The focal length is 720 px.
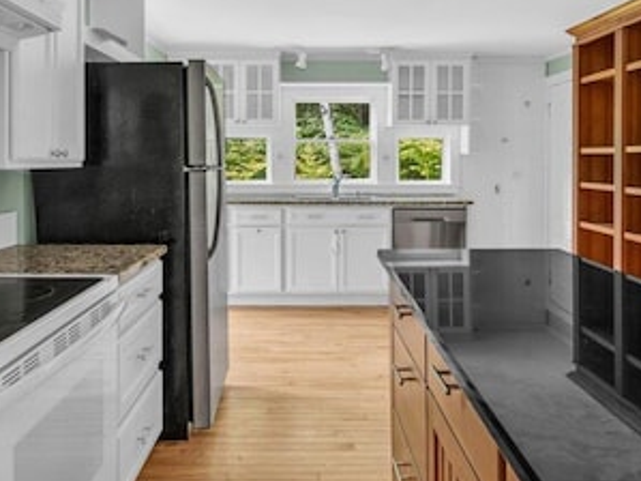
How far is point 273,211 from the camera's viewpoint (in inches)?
242

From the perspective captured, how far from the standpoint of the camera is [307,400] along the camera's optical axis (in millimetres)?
3912

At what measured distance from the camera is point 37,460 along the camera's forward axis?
1647mm

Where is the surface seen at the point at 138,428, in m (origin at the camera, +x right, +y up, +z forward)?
(-0.70, -0.71, 2.78)

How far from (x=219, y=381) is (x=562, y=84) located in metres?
4.60

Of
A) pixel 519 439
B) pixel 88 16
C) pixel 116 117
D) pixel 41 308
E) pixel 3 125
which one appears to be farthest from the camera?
pixel 88 16

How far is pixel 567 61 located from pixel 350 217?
2.57 meters

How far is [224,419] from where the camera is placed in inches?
142

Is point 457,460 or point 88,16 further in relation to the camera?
point 88,16

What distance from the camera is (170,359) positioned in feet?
11.0

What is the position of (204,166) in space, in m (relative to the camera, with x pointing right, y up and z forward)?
(-0.55, 0.35, 3.38)

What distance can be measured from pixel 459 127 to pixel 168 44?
285 cm

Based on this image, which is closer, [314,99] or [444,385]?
[444,385]

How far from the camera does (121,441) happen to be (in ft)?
8.21

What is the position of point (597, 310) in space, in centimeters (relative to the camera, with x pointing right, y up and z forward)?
(65, -16, 175)

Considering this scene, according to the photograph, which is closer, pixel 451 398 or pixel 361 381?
pixel 451 398

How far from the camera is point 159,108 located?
321cm

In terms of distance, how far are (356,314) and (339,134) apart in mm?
1863

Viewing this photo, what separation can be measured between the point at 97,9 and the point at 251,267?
9.18ft

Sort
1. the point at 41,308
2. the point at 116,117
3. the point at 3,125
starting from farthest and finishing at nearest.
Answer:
the point at 116,117 → the point at 3,125 → the point at 41,308

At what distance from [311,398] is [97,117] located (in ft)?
6.08

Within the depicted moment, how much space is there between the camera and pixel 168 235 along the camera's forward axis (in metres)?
3.26

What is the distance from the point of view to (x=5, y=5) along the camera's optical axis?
68.3 inches
